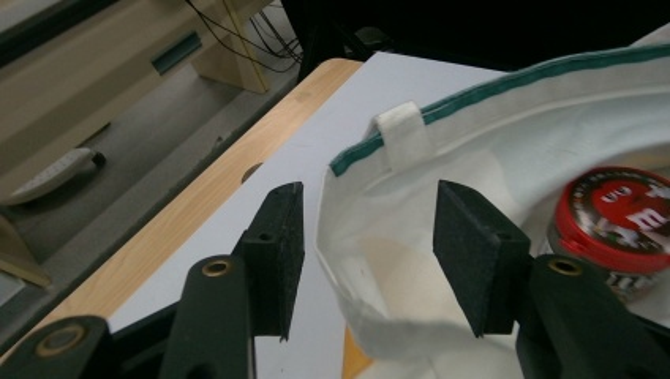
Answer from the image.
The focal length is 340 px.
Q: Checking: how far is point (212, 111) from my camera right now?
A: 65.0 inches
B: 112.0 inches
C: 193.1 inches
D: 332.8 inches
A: A
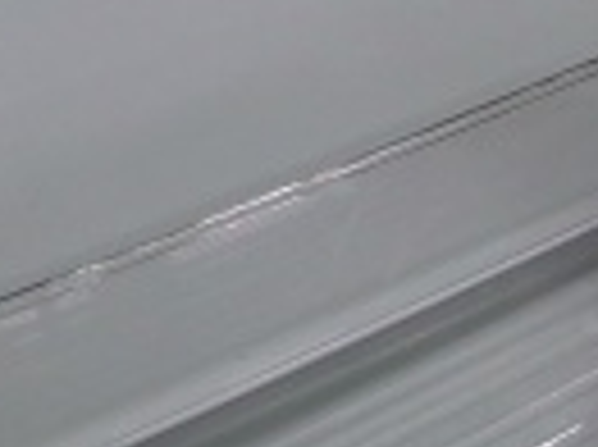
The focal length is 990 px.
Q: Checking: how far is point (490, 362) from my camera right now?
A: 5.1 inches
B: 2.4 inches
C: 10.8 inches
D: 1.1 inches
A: C
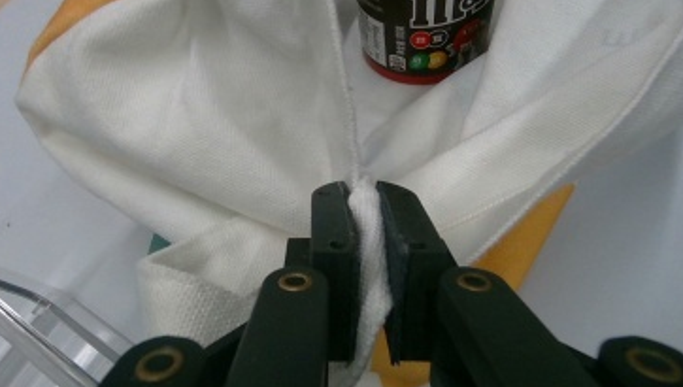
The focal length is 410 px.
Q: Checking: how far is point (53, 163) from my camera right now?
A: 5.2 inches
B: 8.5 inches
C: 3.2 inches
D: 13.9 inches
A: B
